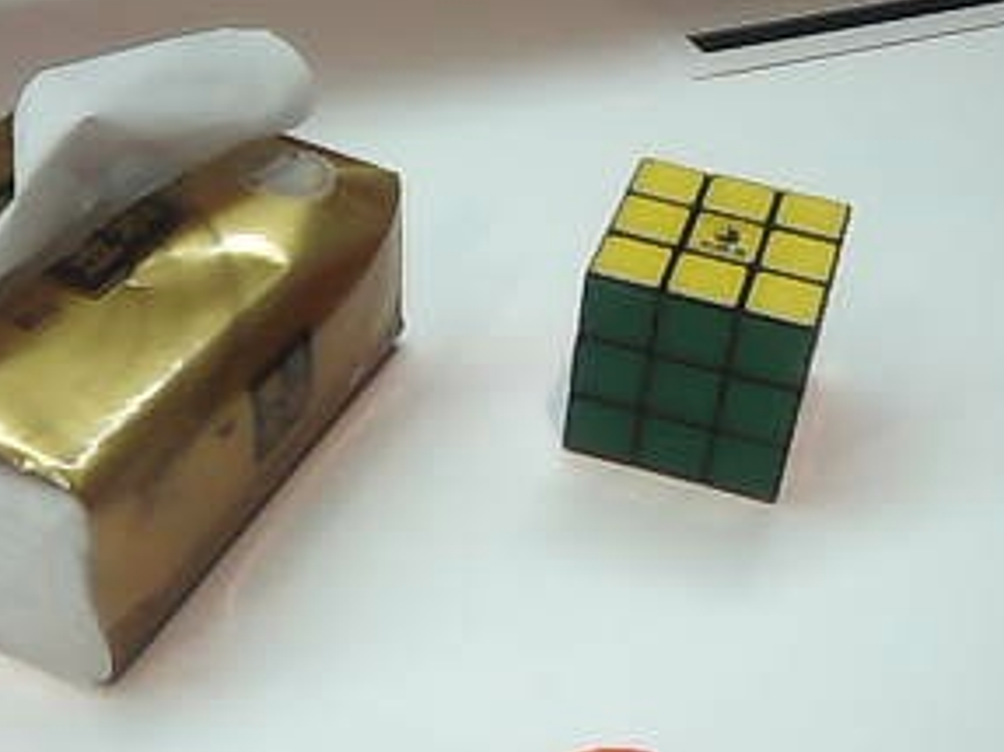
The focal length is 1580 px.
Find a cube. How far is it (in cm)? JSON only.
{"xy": [711, 267], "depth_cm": 38.2}
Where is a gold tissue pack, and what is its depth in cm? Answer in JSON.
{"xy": [36, 494], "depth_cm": 31.0}
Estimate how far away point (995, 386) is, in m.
0.450
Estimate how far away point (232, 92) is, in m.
0.376
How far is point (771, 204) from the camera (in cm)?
40.7
